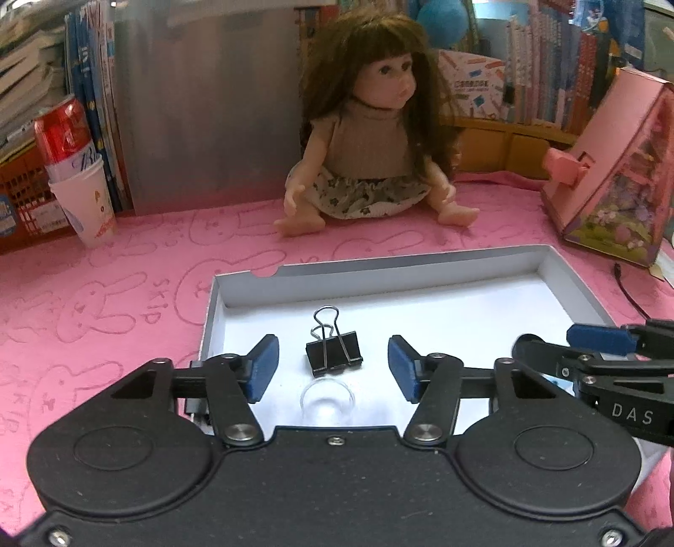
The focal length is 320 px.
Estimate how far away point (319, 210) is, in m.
0.325
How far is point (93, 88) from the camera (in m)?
0.245
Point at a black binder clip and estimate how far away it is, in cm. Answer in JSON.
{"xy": [333, 354], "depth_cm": 19.3}
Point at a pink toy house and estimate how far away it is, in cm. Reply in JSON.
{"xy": [593, 192], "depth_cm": 26.4}
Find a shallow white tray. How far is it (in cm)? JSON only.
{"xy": [466, 304], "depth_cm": 24.0}
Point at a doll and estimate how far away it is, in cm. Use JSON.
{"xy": [378, 150], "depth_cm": 31.5}
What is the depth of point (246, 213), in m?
0.347
